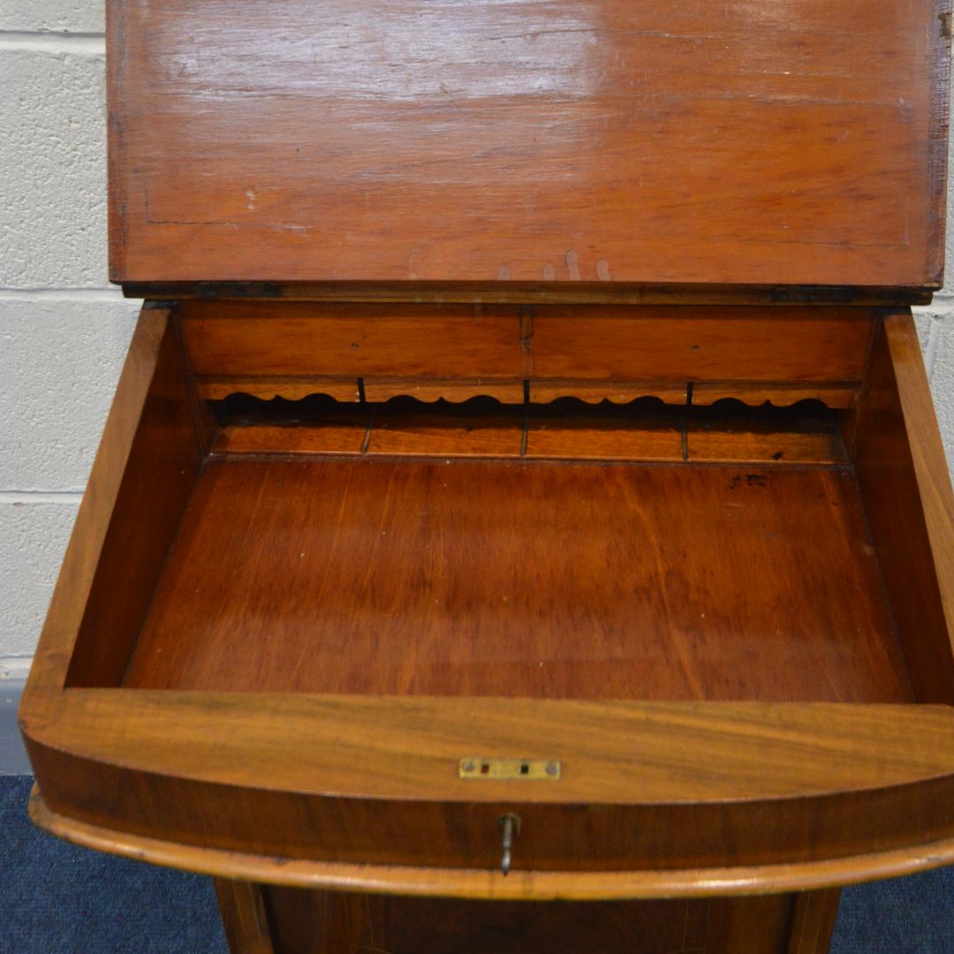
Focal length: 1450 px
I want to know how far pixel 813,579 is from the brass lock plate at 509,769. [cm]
27.1

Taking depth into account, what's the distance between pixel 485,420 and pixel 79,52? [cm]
47.3

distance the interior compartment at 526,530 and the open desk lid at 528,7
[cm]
33.8

